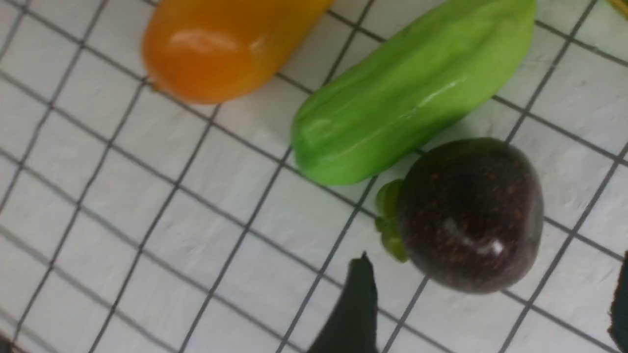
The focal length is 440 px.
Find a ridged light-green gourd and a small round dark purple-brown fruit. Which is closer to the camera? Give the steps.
Ridged light-green gourd: pixel (412, 88), depth ≈ 19.1 cm
Small round dark purple-brown fruit: pixel (469, 216), depth ≈ 17.0 cm
Depths: 17.0 < 19.1
Closer: small round dark purple-brown fruit
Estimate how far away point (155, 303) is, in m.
0.26
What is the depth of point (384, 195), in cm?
20.5
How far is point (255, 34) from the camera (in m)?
0.20
